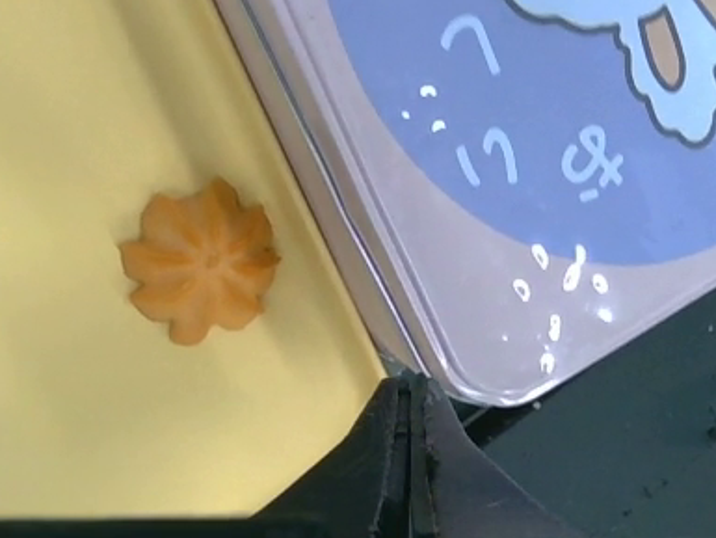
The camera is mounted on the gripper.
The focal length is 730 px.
[request] When the tin at pixel <620, 79> is moved to the orange flower-shaped cookie at pixel <196, 257>, does it go right or left in the photo? Return JSON.
[reply] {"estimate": "left"}
[request] To reach the orange flower-shaped cookie at pixel <196, 257>, which vertical direction in the picture must the tin at pixel <620, 79> travel? Return JSON.
[reply] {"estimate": "down"}
[request] Is the orange flower-shaped cookie at pixel <196, 257> broader than 55 mm? Return JSON.
[reply] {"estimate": false}
